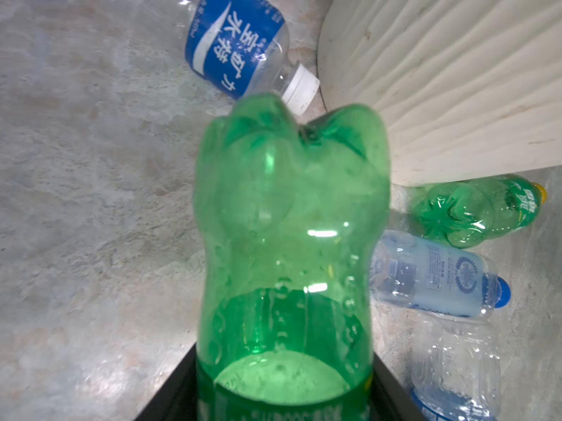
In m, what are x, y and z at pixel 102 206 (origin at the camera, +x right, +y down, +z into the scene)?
(-0.127, -0.002, 0.165)

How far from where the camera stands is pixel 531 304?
1.033 feet

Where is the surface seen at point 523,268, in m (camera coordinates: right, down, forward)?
(0.321, 0.072, 0.317)

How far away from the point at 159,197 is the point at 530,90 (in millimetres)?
225

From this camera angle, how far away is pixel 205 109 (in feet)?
0.64

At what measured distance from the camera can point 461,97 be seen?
0.14 meters

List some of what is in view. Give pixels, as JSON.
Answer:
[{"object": "held green bottle", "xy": [291, 237]}]

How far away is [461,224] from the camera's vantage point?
0.21 metres

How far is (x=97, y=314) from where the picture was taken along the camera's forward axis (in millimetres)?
157

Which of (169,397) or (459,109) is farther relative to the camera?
(459,109)

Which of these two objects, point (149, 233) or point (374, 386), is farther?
point (149, 233)

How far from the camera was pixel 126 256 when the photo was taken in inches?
6.56

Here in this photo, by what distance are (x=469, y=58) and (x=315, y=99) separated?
0.13m

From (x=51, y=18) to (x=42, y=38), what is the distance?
0.051 feet

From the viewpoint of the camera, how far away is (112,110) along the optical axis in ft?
0.57

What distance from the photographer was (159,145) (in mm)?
182

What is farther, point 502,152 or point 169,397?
point 502,152

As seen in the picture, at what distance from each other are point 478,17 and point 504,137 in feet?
0.21
